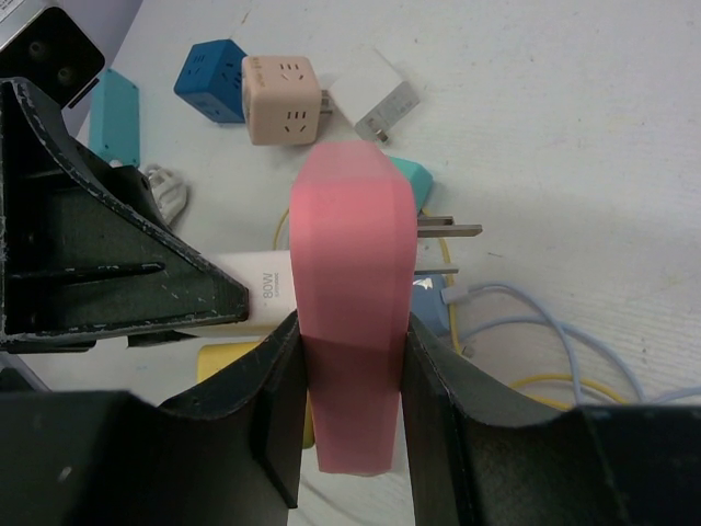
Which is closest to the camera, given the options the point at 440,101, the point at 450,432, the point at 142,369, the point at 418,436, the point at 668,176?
the point at 450,432

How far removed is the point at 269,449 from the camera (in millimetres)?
79

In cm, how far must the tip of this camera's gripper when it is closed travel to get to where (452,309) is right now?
14.1

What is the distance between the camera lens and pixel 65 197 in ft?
0.53

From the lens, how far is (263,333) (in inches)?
7.06

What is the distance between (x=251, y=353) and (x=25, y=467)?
7.2cm

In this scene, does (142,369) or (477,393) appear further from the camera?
(142,369)

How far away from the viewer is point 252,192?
0.41 metres

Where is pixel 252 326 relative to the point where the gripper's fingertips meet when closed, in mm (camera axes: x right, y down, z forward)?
(-41, 4, 21)

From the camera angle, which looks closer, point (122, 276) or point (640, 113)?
point (122, 276)

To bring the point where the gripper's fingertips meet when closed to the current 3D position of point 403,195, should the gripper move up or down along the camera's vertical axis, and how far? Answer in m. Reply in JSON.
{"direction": "up", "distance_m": 0.035}

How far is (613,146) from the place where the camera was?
0.843ft

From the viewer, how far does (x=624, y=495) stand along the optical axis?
1.16 inches

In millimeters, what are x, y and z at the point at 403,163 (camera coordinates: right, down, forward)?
(30, -72, 294)

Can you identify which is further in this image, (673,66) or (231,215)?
(231,215)

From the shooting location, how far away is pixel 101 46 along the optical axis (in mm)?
701

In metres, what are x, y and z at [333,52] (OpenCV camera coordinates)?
(-0.025, -0.212, 0.417)

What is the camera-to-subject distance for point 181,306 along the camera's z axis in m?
0.16

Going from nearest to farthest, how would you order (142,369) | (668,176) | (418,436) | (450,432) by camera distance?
(450,432) → (418,436) → (668,176) → (142,369)

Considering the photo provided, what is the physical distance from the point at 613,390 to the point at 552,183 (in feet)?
0.42

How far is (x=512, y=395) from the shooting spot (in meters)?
0.08

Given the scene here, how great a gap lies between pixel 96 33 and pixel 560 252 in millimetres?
795

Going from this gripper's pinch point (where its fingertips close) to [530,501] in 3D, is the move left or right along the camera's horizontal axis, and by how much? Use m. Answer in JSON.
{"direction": "right", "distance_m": 0.018}

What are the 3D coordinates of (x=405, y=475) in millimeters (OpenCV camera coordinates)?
(28, 125, 261)

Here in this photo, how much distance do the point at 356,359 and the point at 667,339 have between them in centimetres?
18.3

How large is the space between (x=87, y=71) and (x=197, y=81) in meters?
0.21

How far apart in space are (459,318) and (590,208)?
10.1cm
